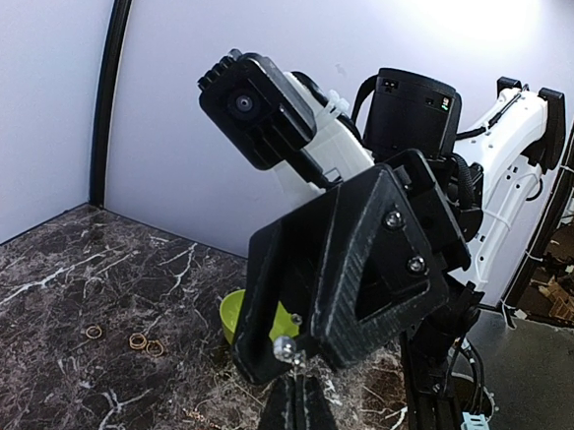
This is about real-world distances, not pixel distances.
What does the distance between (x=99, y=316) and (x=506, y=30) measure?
0.828m

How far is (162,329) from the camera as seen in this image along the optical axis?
42.3cm

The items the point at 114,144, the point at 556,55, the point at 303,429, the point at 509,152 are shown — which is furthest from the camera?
the point at 114,144

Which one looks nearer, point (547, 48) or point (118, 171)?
point (547, 48)

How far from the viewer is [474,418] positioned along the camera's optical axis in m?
0.361

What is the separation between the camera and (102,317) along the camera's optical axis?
40.4 centimetres

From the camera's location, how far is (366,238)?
11.1cm

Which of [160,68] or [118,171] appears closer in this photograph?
[160,68]

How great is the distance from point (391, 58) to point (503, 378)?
1.952ft

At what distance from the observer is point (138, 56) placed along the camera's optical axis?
64.2 centimetres

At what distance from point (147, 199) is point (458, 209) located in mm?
687

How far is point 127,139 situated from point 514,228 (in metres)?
0.878

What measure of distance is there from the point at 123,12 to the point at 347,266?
2.561ft

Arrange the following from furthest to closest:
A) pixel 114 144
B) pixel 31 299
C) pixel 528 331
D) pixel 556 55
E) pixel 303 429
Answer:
pixel 114 144 > pixel 528 331 > pixel 556 55 > pixel 31 299 > pixel 303 429

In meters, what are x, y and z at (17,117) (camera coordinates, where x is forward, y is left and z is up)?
(0.453, 0.483, 0.173)

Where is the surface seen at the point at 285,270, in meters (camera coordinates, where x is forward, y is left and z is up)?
(0.149, 0.001, -0.024)

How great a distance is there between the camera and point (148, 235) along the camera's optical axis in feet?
2.088

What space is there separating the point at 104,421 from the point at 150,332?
152mm

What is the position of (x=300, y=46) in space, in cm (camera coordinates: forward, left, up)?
(57.5, -2.5, 31.2)

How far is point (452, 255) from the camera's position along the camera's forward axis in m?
0.151

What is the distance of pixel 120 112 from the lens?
2.277 ft

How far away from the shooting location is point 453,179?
23.2 cm

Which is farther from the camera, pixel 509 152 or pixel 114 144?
pixel 114 144
